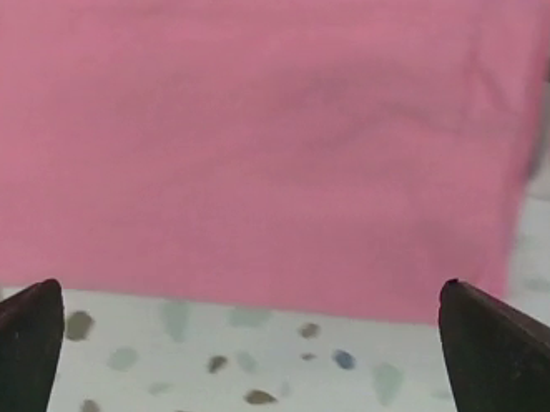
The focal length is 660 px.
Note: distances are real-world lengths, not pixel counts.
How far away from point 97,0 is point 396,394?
20.6cm

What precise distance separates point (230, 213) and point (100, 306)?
0.072 meters

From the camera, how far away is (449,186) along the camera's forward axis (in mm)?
263

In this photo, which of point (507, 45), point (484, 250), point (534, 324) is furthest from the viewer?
point (484, 250)

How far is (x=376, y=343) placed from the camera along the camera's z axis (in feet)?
0.926

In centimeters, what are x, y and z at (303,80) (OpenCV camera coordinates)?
(1.1, -4.8, 25.5)

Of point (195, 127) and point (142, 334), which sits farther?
point (142, 334)

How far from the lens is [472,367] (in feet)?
0.420

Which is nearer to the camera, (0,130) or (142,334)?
(0,130)

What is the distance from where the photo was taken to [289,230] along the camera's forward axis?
0.887 ft

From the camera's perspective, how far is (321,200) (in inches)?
10.50

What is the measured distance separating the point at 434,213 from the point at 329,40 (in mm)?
81

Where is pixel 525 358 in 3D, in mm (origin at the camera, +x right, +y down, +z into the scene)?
(40, 24, 103)

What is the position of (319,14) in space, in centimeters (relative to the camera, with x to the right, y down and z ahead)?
(1.7, -7.2, 24.9)

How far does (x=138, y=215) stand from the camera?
0.889 feet

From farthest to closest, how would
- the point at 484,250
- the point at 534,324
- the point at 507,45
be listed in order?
the point at 484,250, the point at 507,45, the point at 534,324

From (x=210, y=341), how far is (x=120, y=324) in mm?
40

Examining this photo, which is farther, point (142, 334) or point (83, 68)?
point (142, 334)

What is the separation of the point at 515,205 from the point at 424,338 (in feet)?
0.222

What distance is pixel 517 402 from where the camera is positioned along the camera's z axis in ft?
0.350

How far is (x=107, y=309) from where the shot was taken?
0.927 ft

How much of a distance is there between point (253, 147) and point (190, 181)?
0.030 meters

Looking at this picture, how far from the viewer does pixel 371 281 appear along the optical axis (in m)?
0.275
